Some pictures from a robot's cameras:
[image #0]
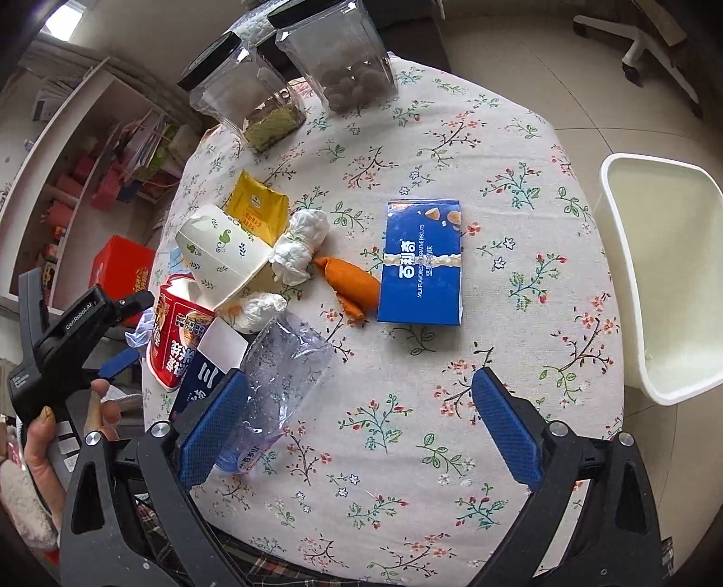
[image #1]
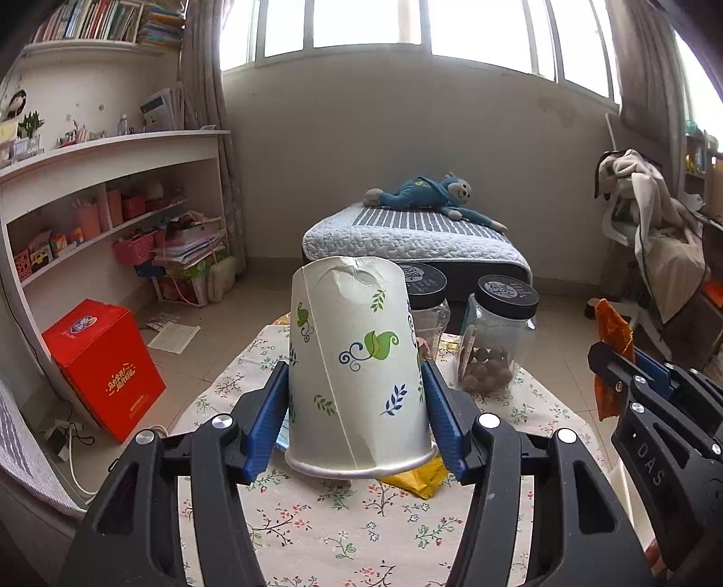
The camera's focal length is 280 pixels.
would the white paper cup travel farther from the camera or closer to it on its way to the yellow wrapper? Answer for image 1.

farther

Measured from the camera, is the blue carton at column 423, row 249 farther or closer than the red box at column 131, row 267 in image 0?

closer

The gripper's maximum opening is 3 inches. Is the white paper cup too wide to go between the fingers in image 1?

nope

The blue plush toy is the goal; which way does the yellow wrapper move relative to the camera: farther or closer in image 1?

farther

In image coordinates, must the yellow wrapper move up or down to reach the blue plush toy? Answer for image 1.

up

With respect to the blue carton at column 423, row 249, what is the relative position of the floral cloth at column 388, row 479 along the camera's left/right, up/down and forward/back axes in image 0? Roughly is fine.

left 1 inch, down 7 inches, back 0 inches

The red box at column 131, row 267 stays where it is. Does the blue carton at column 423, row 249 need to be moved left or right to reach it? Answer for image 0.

left

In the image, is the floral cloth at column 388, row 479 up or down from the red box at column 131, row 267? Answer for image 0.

down

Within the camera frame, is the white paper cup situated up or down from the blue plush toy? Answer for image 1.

down

